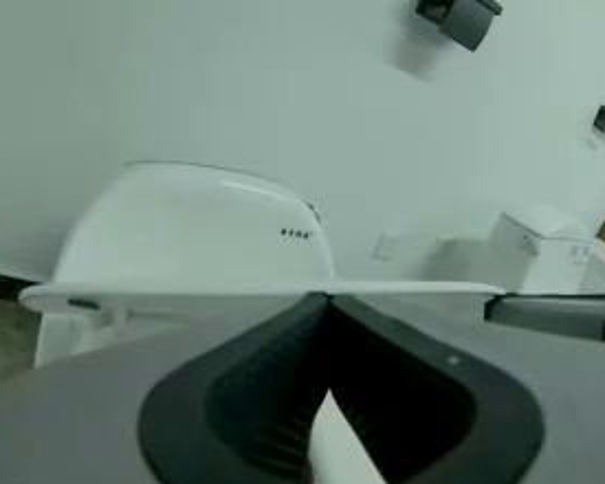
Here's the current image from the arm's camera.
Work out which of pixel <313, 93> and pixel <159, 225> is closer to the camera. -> Pixel <159, 225>.
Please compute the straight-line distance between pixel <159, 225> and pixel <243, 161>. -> 13.5 inches.
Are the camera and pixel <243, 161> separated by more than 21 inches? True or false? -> True.
